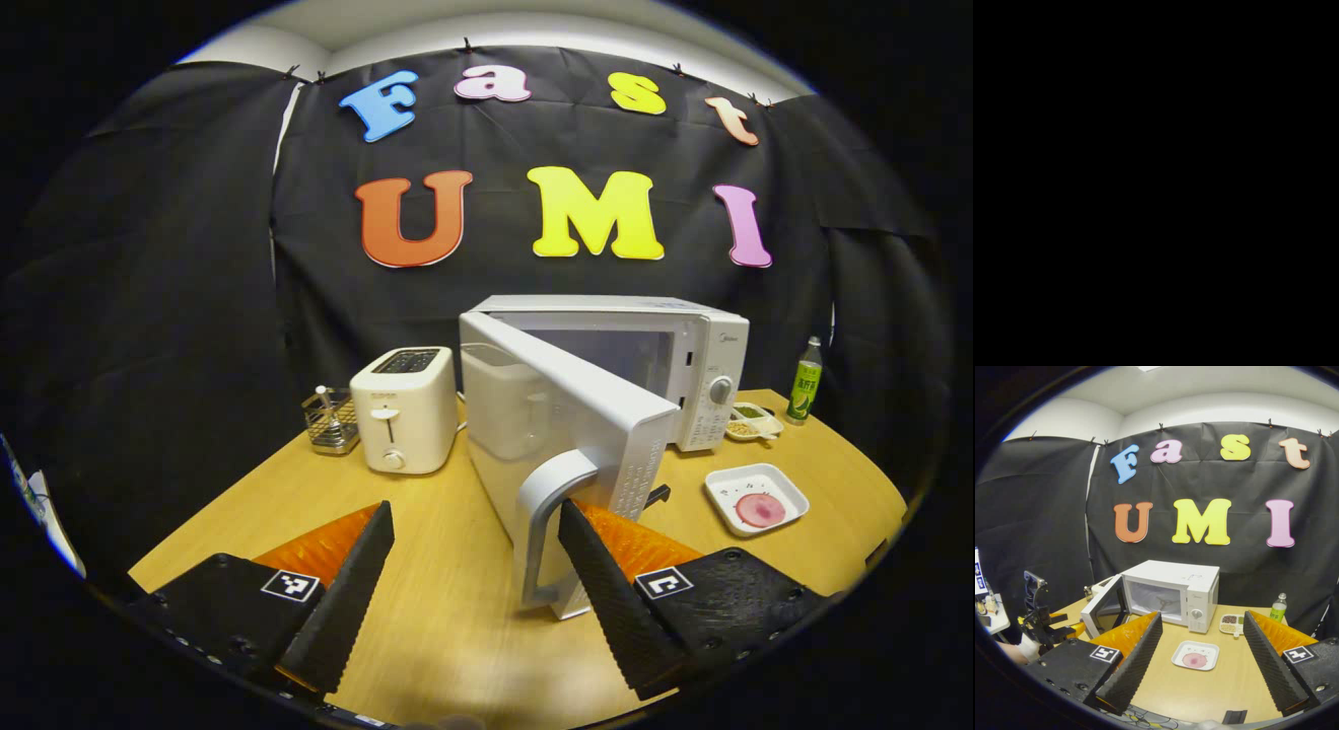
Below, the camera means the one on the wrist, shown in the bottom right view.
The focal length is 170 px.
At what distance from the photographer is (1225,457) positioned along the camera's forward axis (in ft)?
2.56

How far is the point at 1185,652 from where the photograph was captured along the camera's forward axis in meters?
0.48

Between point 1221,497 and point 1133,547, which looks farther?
point 1133,547

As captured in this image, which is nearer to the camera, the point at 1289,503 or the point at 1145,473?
the point at 1289,503

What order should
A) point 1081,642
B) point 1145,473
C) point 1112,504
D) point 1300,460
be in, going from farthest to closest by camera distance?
point 1112,504 → point 1145,473 → point 1300,460 → point 1081,642

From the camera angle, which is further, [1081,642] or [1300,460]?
[1300,460]

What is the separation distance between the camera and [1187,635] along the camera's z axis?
1.947 ft

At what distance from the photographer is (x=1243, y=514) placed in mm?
792

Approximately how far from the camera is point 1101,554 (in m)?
1.30

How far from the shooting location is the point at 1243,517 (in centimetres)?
79.4

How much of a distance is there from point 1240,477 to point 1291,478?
12.54 inches

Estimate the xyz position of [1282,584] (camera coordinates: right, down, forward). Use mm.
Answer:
(715, 249, 712)

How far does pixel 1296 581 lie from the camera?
663mm

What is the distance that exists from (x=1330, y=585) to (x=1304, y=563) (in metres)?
0.30

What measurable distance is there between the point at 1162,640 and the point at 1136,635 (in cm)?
58.8

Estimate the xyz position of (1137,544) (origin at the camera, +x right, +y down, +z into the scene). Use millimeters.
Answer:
(-142, -26, 1130)

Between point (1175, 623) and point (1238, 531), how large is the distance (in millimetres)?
656

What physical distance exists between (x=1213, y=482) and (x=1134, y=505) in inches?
21.64

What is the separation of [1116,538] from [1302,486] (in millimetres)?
1305

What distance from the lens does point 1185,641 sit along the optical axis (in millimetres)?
534

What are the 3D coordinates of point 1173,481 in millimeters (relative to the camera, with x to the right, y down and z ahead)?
(83, -478, 957)

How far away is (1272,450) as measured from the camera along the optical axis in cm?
61.5

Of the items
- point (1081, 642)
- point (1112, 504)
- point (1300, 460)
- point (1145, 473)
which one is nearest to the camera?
point (1081, 642)
